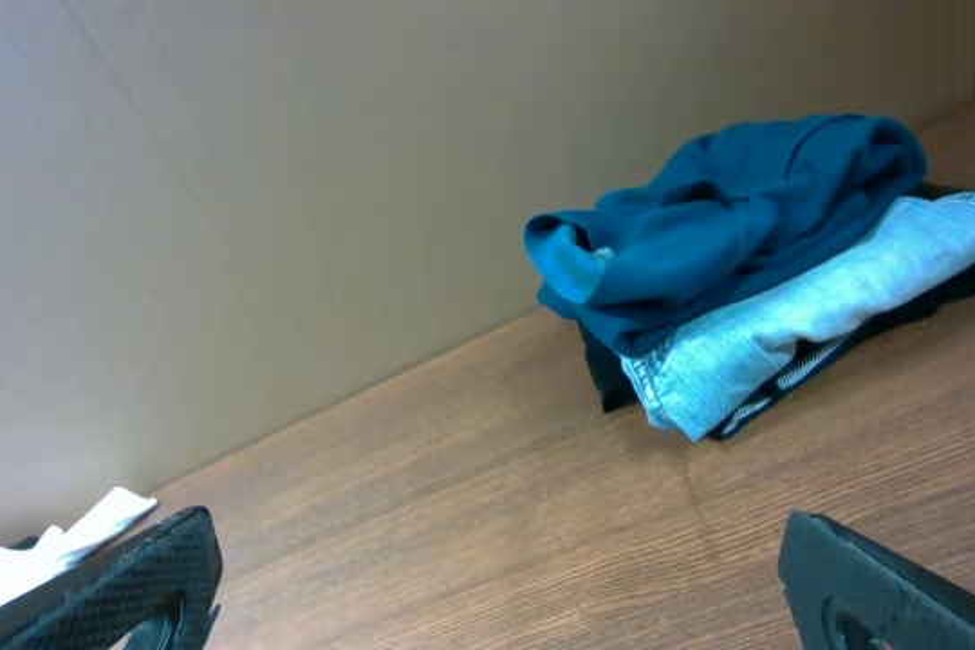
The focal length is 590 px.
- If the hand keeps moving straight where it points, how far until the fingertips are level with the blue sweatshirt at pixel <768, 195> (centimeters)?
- 29.9 cm
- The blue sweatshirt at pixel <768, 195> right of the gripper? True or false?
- true
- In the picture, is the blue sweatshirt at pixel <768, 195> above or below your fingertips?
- above
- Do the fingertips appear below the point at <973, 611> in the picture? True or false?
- false
